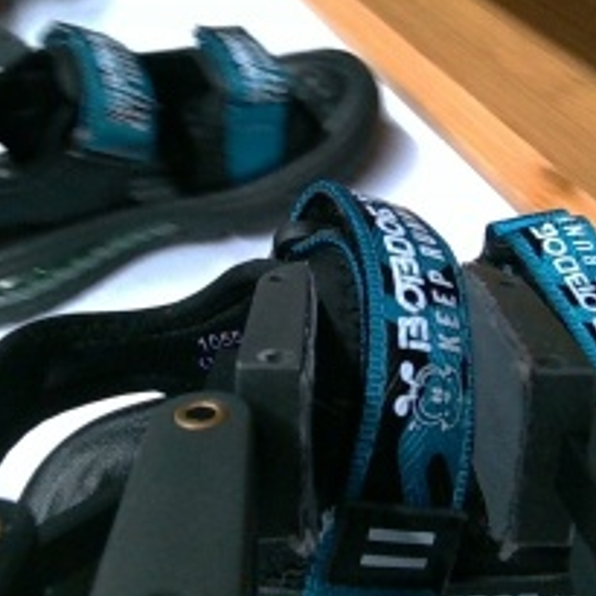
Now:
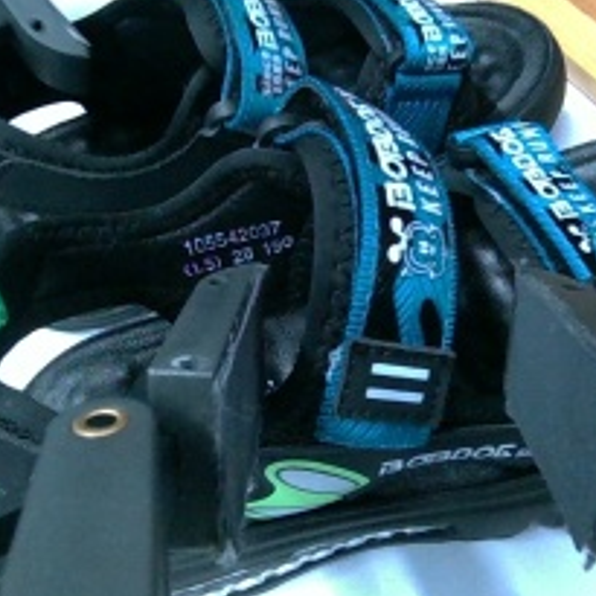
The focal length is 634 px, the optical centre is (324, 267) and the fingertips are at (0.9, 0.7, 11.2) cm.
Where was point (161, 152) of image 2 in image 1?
[38, 170]
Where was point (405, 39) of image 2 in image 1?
[244, 80]
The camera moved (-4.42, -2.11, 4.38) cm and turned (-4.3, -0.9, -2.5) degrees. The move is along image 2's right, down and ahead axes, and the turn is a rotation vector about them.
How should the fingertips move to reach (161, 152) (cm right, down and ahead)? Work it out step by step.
In image 1: (38, 170)
Lens distortion: small
Corrected for the turn = (38, 170) rotated by (4.3, 0.9, 2.5) degrees = (51, 109)
Shift in x = 51 − 161 = -110 px
Pixels from centre = 51 − 324 = -273 px
Depth = (focal length × move right − pixels from centre × move ahead) ÷ shift = (634 × (-4.42) − (-273) × 4.38) ÷ (-110) = (-2802.28 − (-1195.74)) ÷ (-110) = -1606.54 ÷ (-110) = 14.6 cm
Right of the camera = (x − centre x) × depth ÷ focal length = (161 − 324) × 14.6 ÷ 634 = -3.8 cm
Down from the camera = (y − centre y) × depth ÷ focal length = (152 − 267) × 14.6 ÷ 634 = -2.6 cm
Offset = (right, down, depth) − fingertips = (-3.8, -2.6, 14.6) − (0.9, 0.7, 11.2) = (-4.7, -3.3, 3.4) cm
If I closed now, would that point be between the fingertips? no
